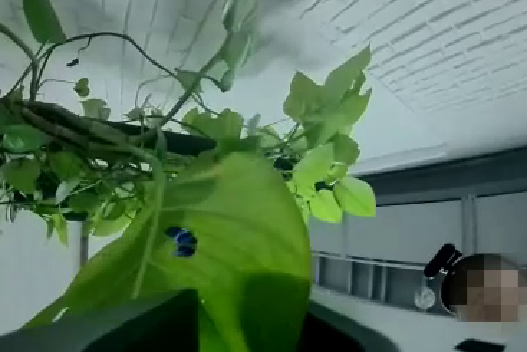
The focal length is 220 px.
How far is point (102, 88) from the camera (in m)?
0.781
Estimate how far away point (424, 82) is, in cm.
63.1
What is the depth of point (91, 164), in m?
0.400
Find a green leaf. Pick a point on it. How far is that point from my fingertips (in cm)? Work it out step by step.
Where the fingertips would meet: pixel (252, 279), depth ≈ 11.0 cm
Green leaf: pixel (355, 194), depth ≈ 64.2 cm
Forward = object depth - fingertip depth = 64.2 - 11.0 = 53.2 cm
Right of the fingertips ≈ 37.0 cm
Down from the fingertips ≈ -0.7 cm
Straight-line distance = √(forward² + right² + down²) = √(53.2² + 37.0² + (-0.7)²) = 64.8 cm
